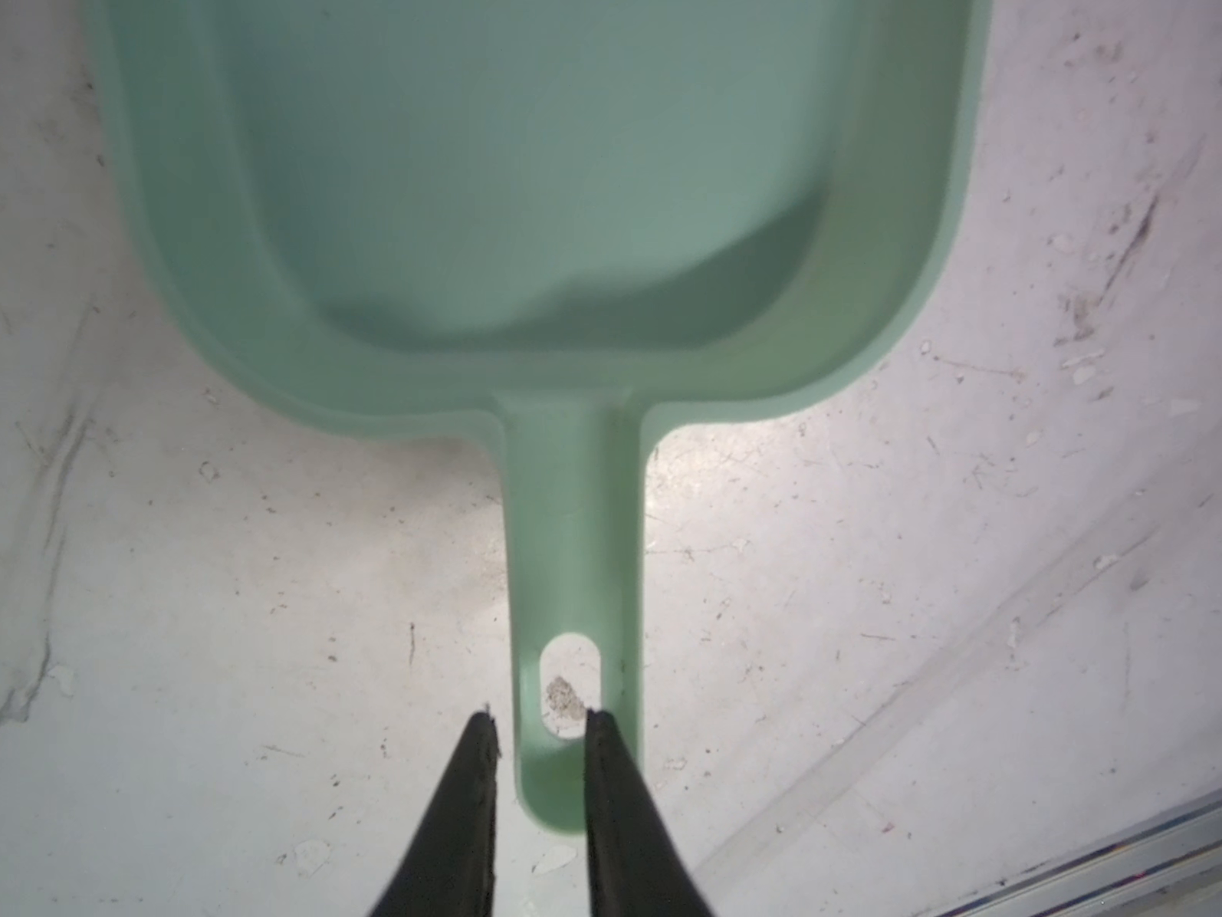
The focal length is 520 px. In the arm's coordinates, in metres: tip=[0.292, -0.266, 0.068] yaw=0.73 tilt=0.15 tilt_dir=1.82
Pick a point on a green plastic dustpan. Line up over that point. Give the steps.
Green plastic dustpan: pixel (531, 225)
Where the gripper would land: (527, 580)
Gap right in the image ~ 0.001 m
Gap up in the image ~ 0.085 m
Image right, in the arm's axes = (cos(yaw), sin(yaw)) = (cos(0.73), sin(0.73)) = (0.745, 0.667)
Image up, in the arm's axes = (-sin(yaw), cos(yaw)) = (-0.667, 0.745)
Move = gap right * image right + gap up * image up = 0.001 * (0.745, 0.667) + 0.085 * (-0.667, 0.745) = (-0.056, 0.064) m
Target = tip + move = (0.292, -0.266) + (-0.056, 0.064) = (0.236, -0.202) m
Length of the move = sqrt((-0.056)**2 + 0.064**2) = 0.085 m
Already lined up (within 0.02 m)? 0.085 >= 0.02, so no
